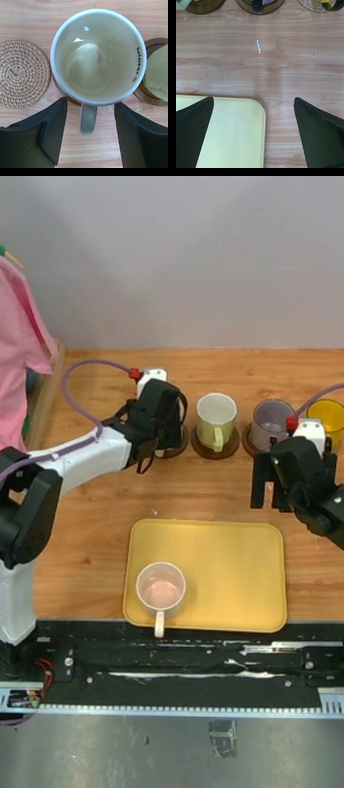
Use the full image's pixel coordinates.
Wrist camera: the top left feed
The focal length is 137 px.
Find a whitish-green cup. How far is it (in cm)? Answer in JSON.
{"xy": [97, 56], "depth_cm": 19.5}
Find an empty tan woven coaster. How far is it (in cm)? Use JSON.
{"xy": [15, 77], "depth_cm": 19.9}
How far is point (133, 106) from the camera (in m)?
0.224
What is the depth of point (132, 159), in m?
0.084
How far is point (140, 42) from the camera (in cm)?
11.6
